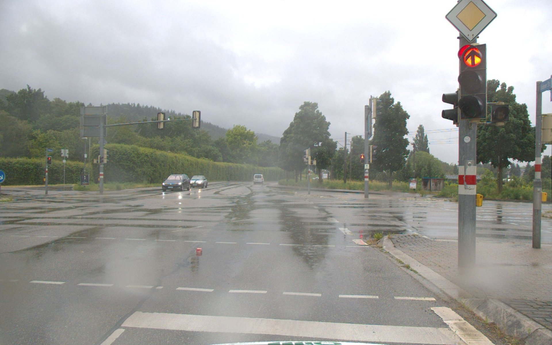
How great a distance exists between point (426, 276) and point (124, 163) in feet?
149

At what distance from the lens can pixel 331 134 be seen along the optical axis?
55.0 m

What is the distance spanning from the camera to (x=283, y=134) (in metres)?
65.6

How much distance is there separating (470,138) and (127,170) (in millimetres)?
33962

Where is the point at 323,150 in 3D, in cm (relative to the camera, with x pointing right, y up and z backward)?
(475, 208, -5202)

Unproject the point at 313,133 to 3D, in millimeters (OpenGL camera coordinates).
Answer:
(3761, 3879, -52402)

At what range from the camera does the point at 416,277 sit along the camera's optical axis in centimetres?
683

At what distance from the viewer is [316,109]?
181 feet

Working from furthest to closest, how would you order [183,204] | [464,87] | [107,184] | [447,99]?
[107,184]
[183,204]
[447,99]
[464,87]

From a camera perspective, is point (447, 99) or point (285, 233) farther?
point (285, 233)

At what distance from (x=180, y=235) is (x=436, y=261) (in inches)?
237

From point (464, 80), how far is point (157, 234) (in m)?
7.53

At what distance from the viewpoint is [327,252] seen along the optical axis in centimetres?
891

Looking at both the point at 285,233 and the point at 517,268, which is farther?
the point at 285,233

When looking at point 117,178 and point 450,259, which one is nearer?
point 450,259

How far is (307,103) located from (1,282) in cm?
4917

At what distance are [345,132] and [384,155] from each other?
19.3 metres

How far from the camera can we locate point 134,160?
162 ft

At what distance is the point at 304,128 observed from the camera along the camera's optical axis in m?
53.2

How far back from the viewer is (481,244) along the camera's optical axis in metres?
9.91

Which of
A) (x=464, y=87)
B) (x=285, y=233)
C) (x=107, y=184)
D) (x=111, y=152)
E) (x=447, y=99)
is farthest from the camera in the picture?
(x=111, y=152)

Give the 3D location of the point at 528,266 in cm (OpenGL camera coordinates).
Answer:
(403, -151, -753)

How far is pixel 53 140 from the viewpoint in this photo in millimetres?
75132
